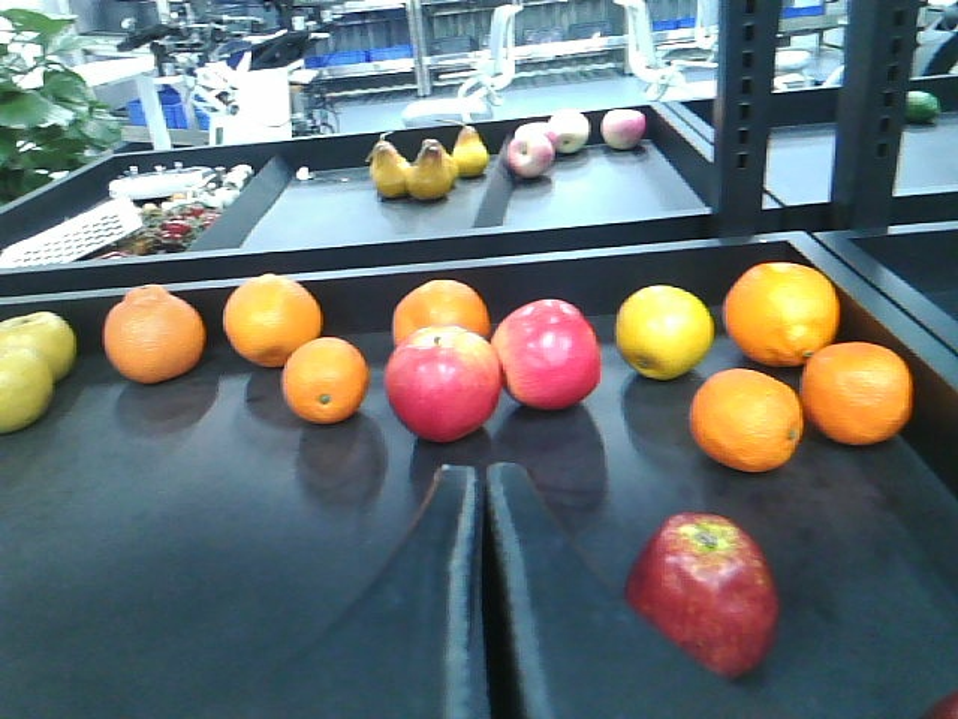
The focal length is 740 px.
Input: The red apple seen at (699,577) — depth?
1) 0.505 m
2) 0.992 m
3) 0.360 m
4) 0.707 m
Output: 3
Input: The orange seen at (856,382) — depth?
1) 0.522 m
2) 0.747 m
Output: 1
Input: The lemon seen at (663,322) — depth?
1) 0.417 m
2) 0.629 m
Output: 2
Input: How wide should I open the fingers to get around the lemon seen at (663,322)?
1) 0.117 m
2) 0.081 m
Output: 2
